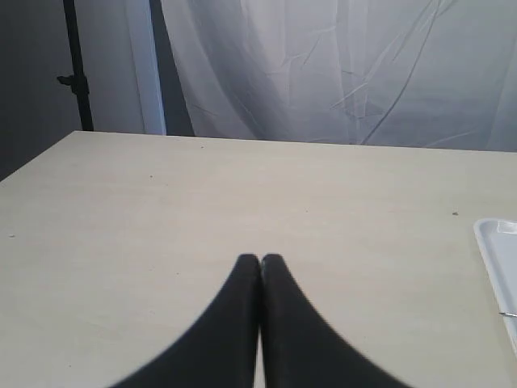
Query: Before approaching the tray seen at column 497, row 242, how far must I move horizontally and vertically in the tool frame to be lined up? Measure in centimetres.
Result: right: 26.5 centimetres, down: 15.5 centimetres
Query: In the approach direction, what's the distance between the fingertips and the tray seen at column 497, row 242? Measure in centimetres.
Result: 29.2 centimetres
